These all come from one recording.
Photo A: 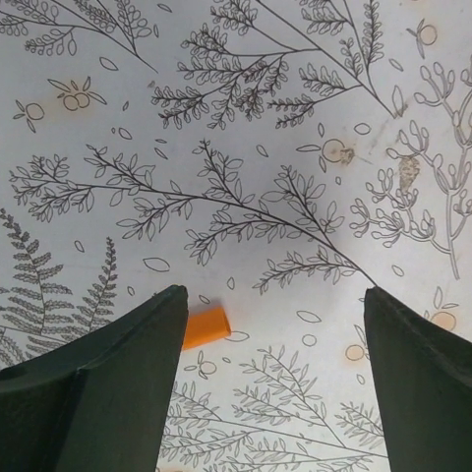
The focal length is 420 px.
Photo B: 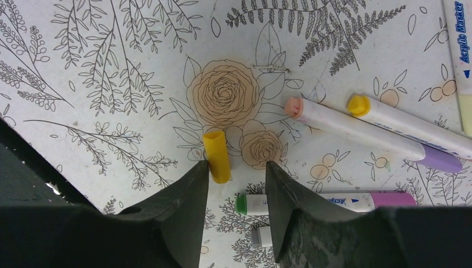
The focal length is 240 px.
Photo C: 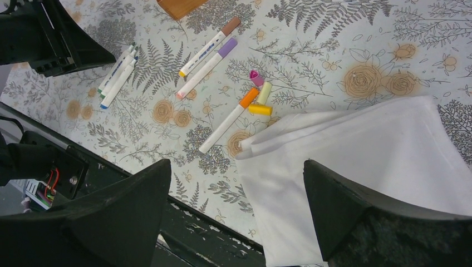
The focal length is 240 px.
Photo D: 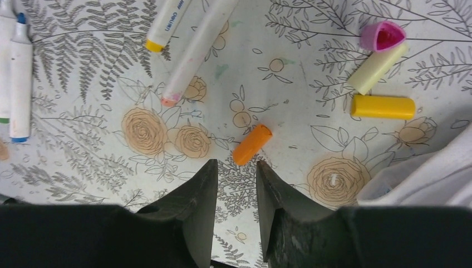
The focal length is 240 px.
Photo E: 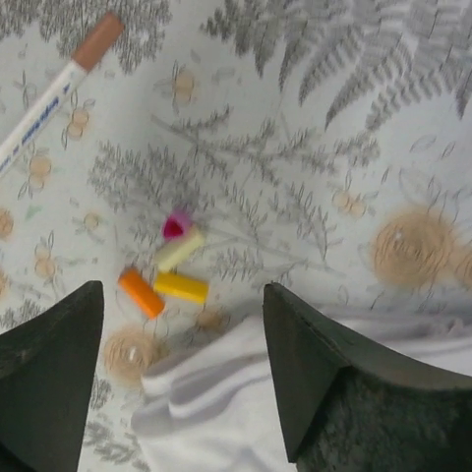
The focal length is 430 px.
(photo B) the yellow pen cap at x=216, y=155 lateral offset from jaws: left 0.012 m
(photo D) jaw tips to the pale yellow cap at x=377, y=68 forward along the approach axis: 0.025 m
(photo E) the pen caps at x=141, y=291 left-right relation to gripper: left
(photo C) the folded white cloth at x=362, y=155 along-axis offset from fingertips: 0.063 m
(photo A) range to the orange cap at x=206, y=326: 0.176 m
